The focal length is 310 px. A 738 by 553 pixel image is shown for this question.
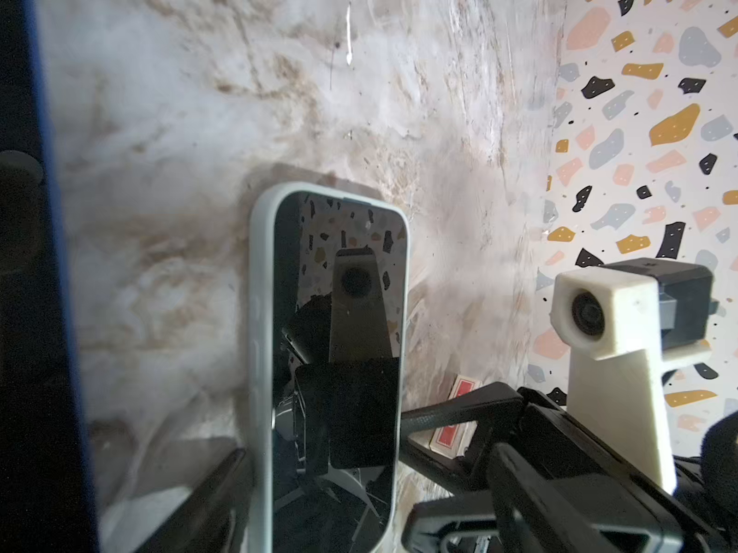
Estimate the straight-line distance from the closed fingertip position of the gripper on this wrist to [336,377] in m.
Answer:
0.030

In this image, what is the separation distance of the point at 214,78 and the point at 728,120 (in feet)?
2.241

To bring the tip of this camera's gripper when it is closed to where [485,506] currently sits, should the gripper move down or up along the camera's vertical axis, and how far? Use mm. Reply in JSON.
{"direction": "down", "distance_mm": 20}

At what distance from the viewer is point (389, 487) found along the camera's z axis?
149 millimetres

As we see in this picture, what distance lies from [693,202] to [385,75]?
22.95 inches

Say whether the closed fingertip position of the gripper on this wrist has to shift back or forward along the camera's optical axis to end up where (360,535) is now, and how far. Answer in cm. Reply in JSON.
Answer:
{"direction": "forward", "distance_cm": 3.6}

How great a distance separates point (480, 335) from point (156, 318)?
26.4 centimetres

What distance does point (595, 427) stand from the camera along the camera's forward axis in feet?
0.474

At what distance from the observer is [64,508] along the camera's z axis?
2.44 inches

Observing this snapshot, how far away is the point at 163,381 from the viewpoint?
7.6cm

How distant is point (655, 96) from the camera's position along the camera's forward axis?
0.493m

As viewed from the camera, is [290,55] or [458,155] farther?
[458,155]

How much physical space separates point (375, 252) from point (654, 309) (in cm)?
10.5

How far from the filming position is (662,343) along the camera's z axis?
4.61 inches

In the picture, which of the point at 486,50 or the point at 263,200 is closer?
the point at 263,200

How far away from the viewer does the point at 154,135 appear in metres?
0.071

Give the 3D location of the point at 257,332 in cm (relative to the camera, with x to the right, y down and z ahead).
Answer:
(-3.3, 1.6, 9.1)

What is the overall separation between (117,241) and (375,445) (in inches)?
4.62

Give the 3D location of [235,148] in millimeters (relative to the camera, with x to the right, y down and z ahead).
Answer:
(-36, -33, 86)

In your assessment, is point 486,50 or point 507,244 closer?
point 486,50

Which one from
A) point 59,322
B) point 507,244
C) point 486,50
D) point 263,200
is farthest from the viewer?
point 507,244

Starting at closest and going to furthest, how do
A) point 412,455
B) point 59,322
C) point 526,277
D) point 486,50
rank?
1. point 59,322
2. point 412,455
3. point 486,50
4. point 526,277

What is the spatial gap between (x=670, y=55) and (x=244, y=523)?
74.2cm

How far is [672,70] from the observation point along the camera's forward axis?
1.582ft

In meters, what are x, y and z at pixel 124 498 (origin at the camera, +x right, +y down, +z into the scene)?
(-0.057, 0.048, 0.071)

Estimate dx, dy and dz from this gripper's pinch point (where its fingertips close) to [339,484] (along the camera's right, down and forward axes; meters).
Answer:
(-0.012, 0.022, 0.024)

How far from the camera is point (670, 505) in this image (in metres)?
0.110
